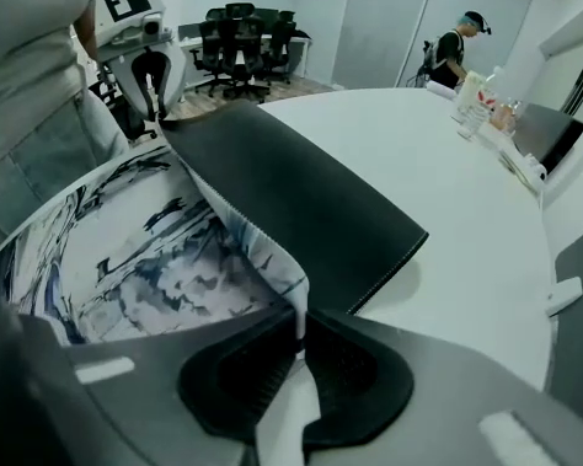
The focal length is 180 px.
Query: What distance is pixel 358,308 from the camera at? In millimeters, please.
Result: 135 millimeters.
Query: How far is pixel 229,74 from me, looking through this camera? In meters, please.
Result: 1.702 meters.
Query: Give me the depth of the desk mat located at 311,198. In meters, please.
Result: 0.165 meters.
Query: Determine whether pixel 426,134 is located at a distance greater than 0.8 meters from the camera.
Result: No.
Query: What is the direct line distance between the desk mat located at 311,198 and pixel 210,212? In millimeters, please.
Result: 96 millimeters.
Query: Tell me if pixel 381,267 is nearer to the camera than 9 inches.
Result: Yes.
